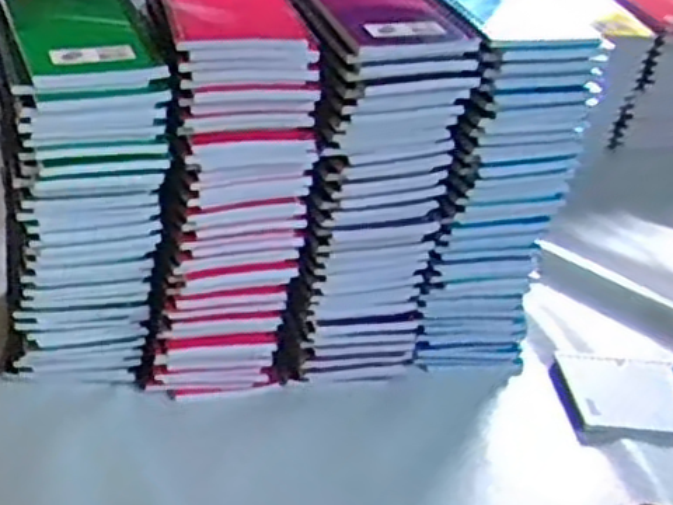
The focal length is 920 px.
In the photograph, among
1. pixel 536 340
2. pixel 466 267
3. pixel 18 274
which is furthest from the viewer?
pixel 536 340

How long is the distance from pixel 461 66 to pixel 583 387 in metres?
0.304

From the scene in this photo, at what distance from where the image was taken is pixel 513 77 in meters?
0.620

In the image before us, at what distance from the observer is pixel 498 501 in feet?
2.182

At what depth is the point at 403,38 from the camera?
1.923ft

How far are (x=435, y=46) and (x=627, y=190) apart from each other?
56.9 cm

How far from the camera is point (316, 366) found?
0.723 m

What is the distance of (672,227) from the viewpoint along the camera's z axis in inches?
40.21

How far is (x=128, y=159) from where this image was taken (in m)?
0.555

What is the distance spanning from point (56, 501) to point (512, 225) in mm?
386

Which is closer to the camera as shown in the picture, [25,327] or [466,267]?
[25,327]

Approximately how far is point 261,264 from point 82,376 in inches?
6.56

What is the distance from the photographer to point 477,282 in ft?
2.440

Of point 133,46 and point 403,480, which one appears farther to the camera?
point 403,480

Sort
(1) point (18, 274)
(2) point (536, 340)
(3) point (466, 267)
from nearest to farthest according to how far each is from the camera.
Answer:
(1) point (18, 274), (3) point (466, 267), (2) point (536, 340)

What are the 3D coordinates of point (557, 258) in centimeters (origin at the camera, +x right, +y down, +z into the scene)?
(20.8, 0.5, 92.4)

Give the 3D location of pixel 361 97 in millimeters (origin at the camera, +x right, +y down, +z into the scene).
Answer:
(15, -98, 588)

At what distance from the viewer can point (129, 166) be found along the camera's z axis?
22.05 inches

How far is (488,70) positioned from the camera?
0.615 meters

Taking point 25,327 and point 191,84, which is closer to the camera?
point 191,84

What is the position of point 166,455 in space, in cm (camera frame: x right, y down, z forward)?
(-11.7, 13.9, 62.8)

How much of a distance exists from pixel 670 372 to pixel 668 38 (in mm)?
451

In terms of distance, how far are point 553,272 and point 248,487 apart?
422mm
